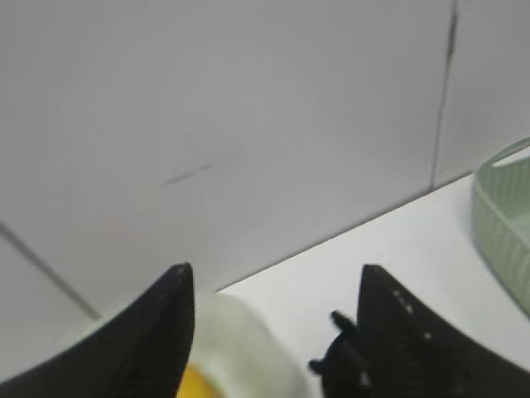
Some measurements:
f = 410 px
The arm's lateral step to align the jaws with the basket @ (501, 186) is 23.3 cm right.
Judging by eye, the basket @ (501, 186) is 41.4 cm from the camera.
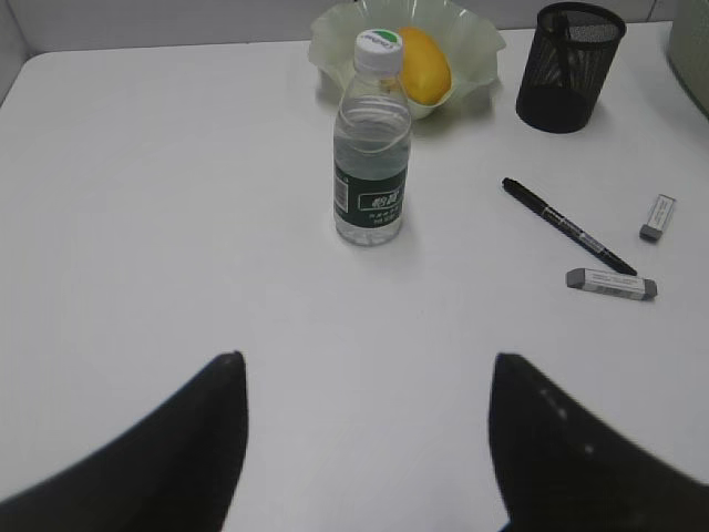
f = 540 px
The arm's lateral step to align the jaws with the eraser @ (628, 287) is 20.9 cm right.
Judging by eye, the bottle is 37.6 cm from the camera.
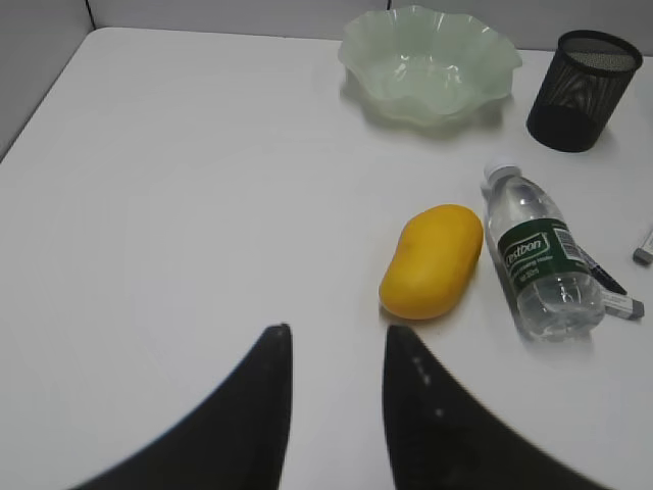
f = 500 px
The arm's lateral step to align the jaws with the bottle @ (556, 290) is 16.4 cm right.
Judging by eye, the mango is 37.5 cm from the camera.
